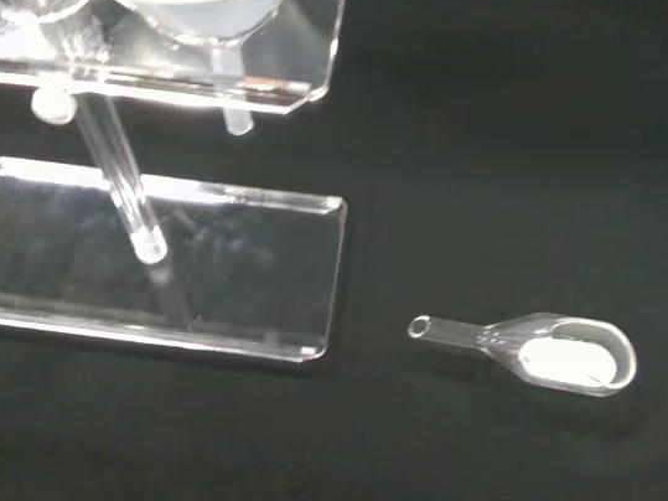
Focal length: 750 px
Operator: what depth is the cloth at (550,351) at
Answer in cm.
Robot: About 37.1 cm.
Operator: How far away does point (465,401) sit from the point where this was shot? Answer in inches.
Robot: Roughly 14.5 in.
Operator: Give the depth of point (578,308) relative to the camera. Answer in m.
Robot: 0.394 m from the camera.
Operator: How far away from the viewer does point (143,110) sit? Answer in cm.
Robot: Depth: 45.8 cm.
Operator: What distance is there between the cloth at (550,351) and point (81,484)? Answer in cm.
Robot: Roughly 23.1 cm.
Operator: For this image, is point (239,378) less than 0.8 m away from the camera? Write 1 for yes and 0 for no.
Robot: 1
